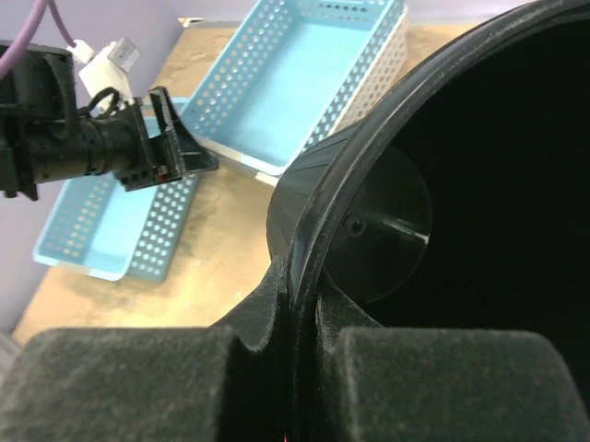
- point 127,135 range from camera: 38 centimetres
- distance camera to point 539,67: 14 centimetres
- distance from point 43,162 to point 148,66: 55 centimetres
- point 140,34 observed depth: 75 centimetres
